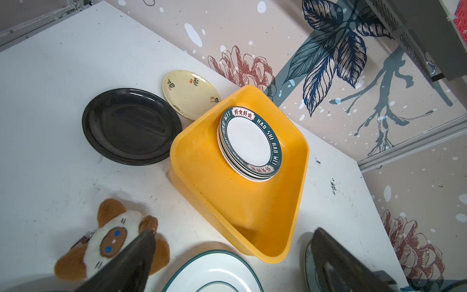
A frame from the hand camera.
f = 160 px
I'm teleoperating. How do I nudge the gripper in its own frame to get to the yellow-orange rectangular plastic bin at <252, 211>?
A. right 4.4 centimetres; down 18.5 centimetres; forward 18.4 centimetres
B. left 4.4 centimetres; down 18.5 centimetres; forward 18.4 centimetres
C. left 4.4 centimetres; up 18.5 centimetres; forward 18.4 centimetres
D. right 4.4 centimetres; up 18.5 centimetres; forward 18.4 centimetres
A
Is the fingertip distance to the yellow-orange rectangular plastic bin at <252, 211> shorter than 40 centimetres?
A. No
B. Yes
B
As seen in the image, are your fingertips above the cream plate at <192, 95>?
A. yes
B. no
B
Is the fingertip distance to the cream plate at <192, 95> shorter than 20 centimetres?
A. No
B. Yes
A
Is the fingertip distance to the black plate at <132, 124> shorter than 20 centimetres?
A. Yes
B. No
B
